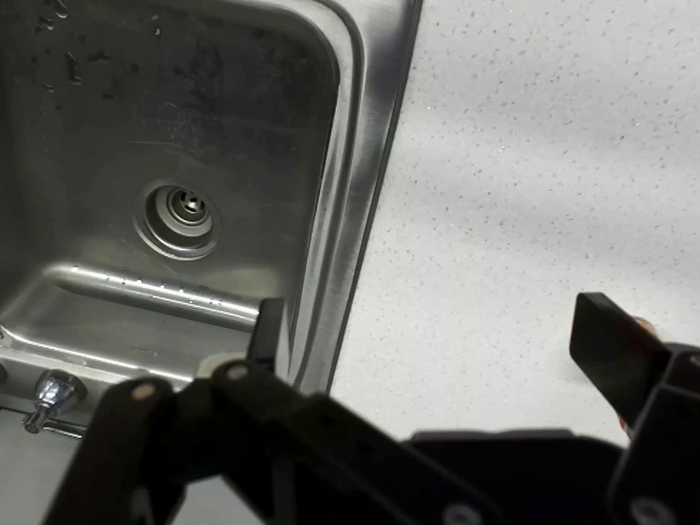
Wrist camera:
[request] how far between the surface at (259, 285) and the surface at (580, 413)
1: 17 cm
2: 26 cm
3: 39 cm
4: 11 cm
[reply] 3
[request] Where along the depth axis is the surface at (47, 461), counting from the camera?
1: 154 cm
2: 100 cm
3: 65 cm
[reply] 3
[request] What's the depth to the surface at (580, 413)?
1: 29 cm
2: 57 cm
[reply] 2
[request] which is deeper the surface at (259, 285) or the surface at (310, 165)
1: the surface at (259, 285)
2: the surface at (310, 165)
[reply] 1
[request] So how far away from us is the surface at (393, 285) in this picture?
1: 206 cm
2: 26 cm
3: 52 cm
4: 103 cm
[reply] 3
